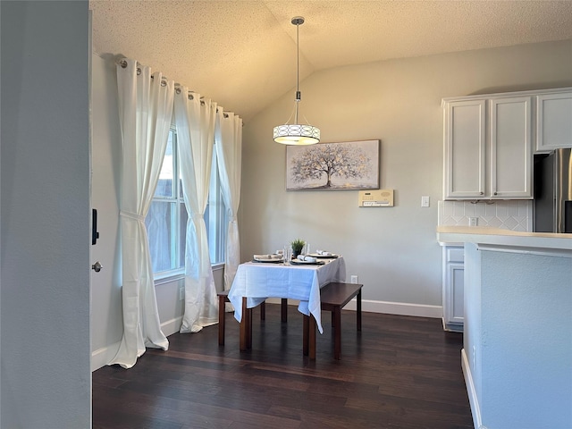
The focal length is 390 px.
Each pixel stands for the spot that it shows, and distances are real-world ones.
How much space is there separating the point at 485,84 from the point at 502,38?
0.45 metres

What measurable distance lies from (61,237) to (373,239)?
13.3ft

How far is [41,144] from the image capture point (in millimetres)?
695

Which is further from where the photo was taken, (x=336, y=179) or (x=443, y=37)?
(x=336, y=179)

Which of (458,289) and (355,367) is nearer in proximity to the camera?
(355,367)

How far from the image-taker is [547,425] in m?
1.71

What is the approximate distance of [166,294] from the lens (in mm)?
3648

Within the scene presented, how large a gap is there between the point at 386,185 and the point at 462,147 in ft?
2.97

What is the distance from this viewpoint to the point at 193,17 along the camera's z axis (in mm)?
3000

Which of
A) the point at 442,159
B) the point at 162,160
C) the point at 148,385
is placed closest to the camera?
the point at 148,385

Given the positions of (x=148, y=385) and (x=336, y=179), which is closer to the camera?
(x=148, y=385)

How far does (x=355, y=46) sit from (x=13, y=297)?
4117 mm

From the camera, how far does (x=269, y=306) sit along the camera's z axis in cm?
484

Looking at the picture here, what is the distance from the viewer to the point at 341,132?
4656 mm

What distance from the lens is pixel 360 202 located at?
456cm

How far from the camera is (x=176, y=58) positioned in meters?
3.31

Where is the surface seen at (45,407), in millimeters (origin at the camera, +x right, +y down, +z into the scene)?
(-446, 358, 713)

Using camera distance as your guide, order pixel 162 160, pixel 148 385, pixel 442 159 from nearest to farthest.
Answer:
pixel 148 385, pixel 162 160, pixel 442 159

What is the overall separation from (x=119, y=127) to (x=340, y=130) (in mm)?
2580

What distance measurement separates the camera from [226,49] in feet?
11.6

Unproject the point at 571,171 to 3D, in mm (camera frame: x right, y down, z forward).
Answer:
(2460, -373, 3320)

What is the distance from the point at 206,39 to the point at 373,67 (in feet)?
6.93

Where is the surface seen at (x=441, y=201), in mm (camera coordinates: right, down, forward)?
(1704, -142, 4211)
